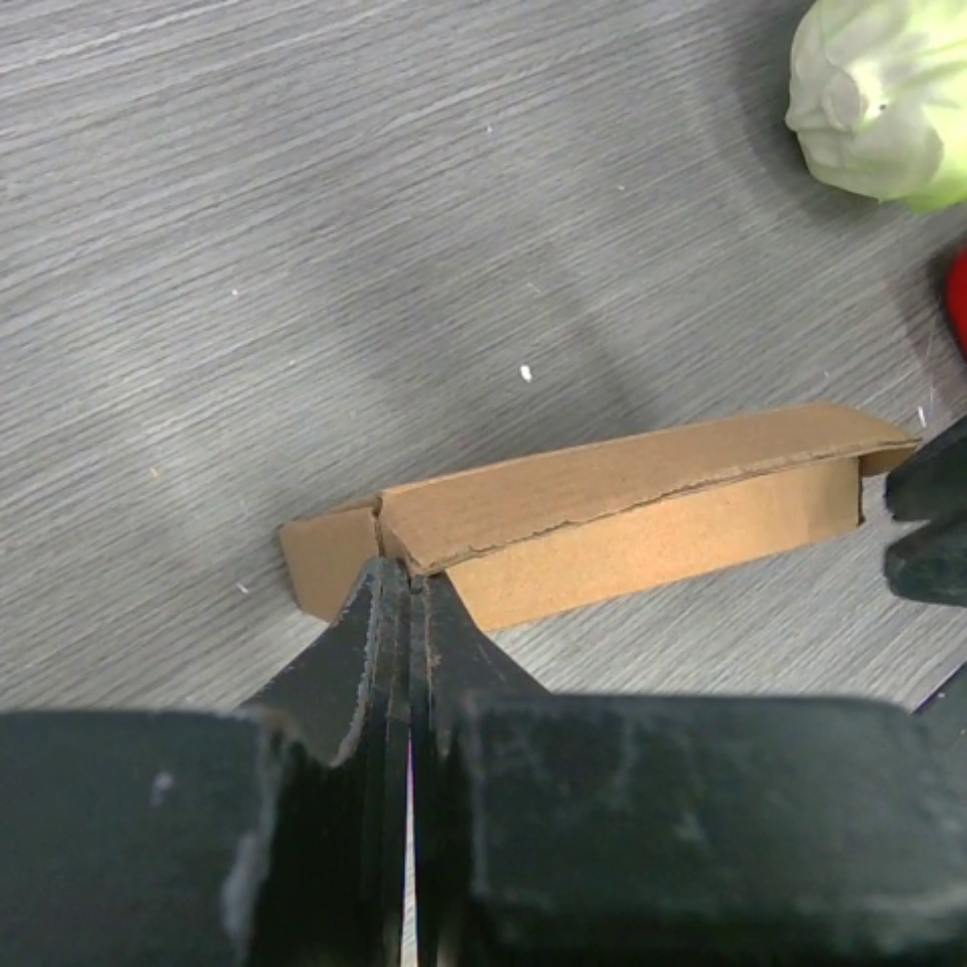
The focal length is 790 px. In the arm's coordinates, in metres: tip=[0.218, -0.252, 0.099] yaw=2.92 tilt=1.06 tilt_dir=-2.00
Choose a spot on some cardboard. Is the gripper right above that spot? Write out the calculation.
Cardboard: at (555, 532)
Where the gripper would land: (319, 591)
Error right in the image ≈ 0.024 m
Error up in the image ≈ 0.010 m
Image right, in the arm's axes = (cos(yaw), sin(yaw)) = (cos(2.92), sin(2.92)) = (-0.976, 0.220)
Image up, in the arm's axes = (-sin(yaw), cos(yaw)) = (-0.220, -0.976)
Move = error right * image right + error up * image up = 0.024 * (-0.976, 0.220) + 0.010 * (-0.220, -0.976) = (-0.026, -0.004) m
Target = tip + move = (0.218, -0.252) + (-0.026, -0.004) = (0.192, -0.256) m
Length of the move = sqrt((-0.026)^2 + (-0.004)^2) = 0.026 m
Lined up (within 0.02 m)? 0.026 >= 0.02, so no
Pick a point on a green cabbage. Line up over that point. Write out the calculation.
Green cabbage: at (927, 101)
Where the gripper would land: (319, 591)
Error right in the image ≈ 0.187 m
Error up in the image ≈ 0.158 m
Image right, in the arm's axes = (cos(yaw), sin(yaw)) = (cos(2.92), sin(2.92)) = (-0.976, 0.220)
Image up, in the arm's axes = (-sin(yaw), cos(yaw)) = (-0.220, -0.976)
Move = error right * image right + error up * image up = 0.187 * (-0.976, 0.220) + 0.158 * (-0.220, -0.976) = (-0.217, -0.113) m
Target = tip + move = (0.218, -0.252) + (-0.217, -0.113) = (0.001, -0.365) m
Length of the move = sqrt((-0.217)^2 + (-0.113)^2) = 0.245 m
Already lined up (within 0.02 m)? 0.245 >= 0.02, so no
